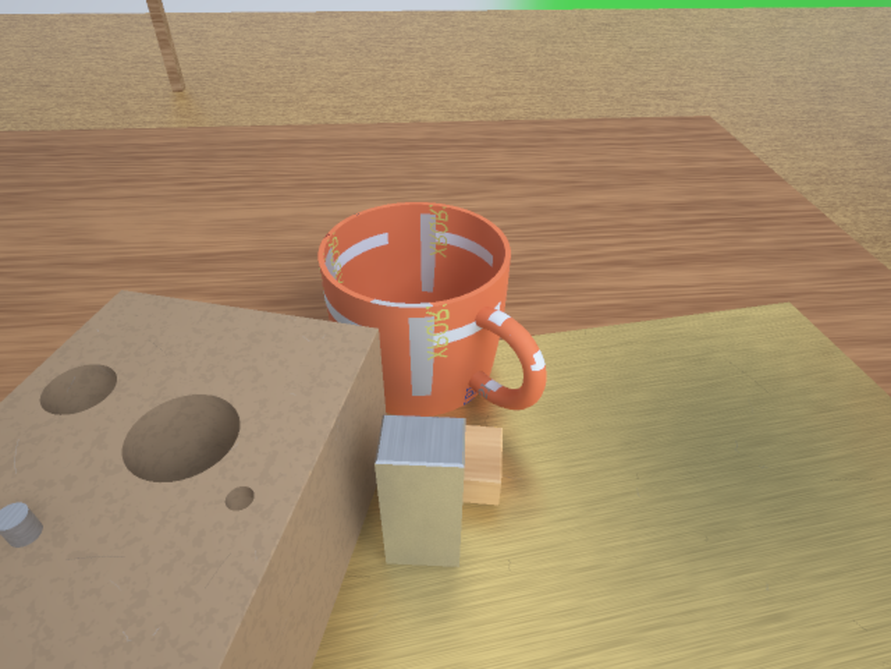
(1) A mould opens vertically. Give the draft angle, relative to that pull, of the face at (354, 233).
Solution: 0 degrees
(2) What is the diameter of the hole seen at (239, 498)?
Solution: 0.8 cm
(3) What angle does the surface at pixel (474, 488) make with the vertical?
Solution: 0 degrees
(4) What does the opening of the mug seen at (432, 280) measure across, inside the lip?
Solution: 8.5 cm
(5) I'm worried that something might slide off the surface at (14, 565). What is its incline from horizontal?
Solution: 0 degrees
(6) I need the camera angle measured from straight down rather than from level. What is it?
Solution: 49 degrees
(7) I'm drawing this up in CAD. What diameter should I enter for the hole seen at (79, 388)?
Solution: 2.4 cm
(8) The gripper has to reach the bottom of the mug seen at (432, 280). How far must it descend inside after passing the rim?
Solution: 7.2 cm
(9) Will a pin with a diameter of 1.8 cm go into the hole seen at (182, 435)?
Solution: yes
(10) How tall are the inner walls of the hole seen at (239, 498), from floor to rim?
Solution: 0.5 cm
